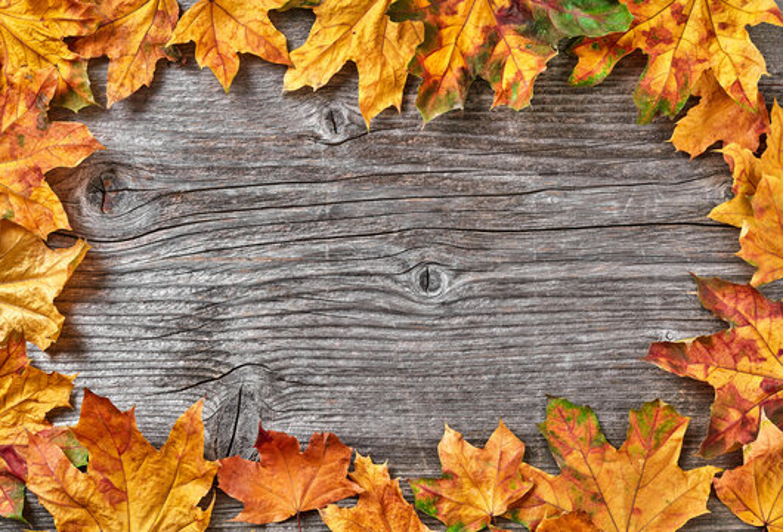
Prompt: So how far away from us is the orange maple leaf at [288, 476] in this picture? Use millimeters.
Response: About 689 millimeters.

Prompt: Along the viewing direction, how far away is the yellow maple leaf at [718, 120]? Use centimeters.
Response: About 70.4 centimeters.

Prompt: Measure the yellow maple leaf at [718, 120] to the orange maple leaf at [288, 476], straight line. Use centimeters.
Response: About 37.3 centimeters.

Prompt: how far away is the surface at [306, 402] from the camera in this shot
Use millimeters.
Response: About 705 millimeters.

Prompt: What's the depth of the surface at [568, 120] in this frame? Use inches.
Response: About 28.1 inches.

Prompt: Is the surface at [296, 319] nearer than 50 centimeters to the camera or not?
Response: No.

